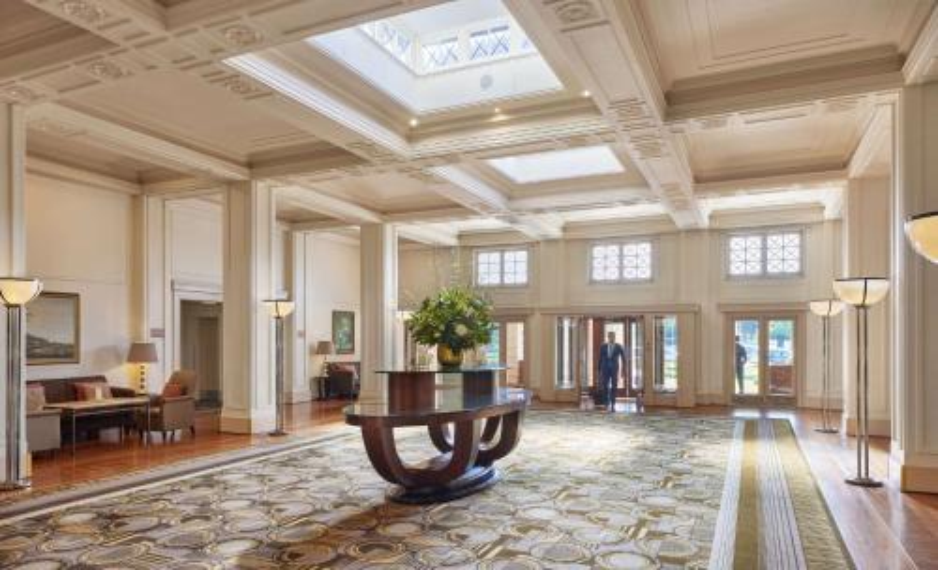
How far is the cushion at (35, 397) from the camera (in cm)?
806.2
